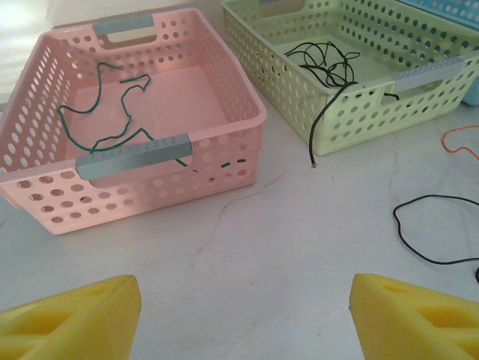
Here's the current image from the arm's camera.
Before grasping the pale green perforated plastic basket @ x=420, y=56, what lateral and vertical alignment move is needed? Tell me briefly. Answer: That's 228 mm to the right and 52 mm up.
For alignment with the pink basket @ x=200, y=105, what lateral step should the arm take? Tell me briefly. Answer: 56 mm to the left or so.
Along the direction of approach, how far does the pale green perforated plastic basket @ x=420, y=56 lie ahead of the tips? Tell me briefly. Answer: I'd say 339 mm.
